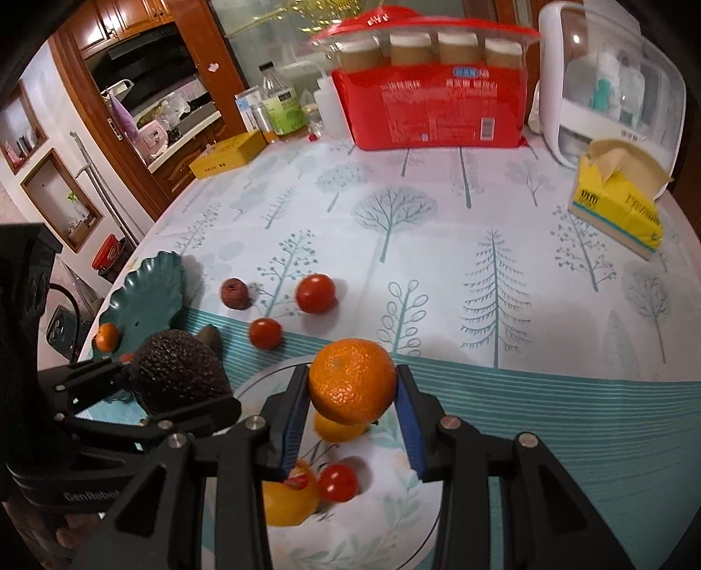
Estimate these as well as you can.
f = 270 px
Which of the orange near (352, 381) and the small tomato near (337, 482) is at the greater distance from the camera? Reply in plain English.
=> Of the pair the orange near (352, 381) and the small tomato near (337, 482), the one farther out is the small tomato.
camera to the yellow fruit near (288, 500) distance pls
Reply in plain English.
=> From the viewpoint of this photo, the yellow fruit near (288, 500) is 120 millimetres away.
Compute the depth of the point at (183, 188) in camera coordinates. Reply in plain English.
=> Seen from the camera, the point at (183, 188) lies at a depth of 1141 millimetres.
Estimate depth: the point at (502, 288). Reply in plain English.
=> The distance from the camera to the point at (502, 288) is 205 millimetres.
